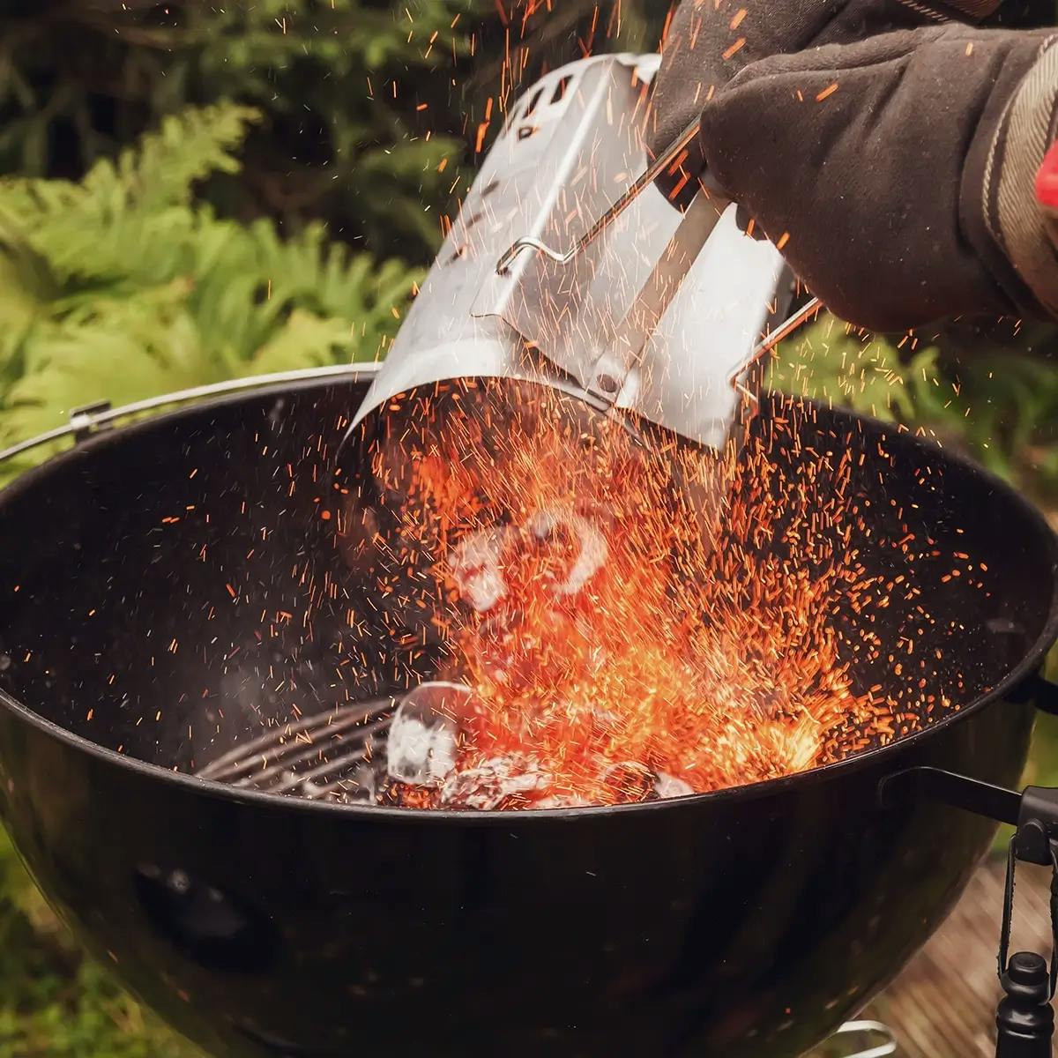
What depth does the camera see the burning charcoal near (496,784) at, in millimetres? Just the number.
1048
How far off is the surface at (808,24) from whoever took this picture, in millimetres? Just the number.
912
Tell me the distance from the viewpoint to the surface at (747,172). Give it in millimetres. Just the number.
819
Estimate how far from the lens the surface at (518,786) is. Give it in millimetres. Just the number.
1045
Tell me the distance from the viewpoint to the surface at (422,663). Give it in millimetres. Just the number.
1216
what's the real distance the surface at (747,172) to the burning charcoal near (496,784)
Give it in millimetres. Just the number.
377
